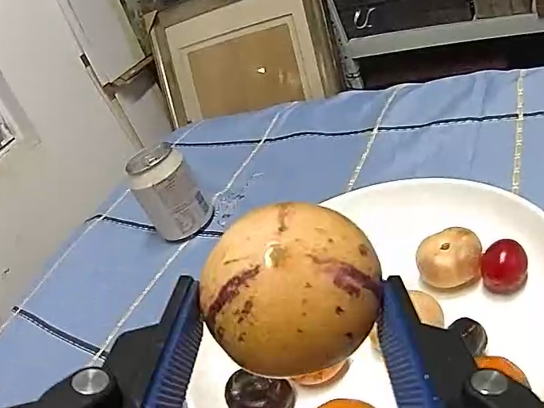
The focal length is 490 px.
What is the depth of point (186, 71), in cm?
155.4
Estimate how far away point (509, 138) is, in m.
0.425
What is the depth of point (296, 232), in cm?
10.8
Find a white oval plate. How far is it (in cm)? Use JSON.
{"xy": [540, 325], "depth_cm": 25.1}
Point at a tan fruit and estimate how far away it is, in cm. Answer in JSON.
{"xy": [288, 285], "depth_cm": 10.2}
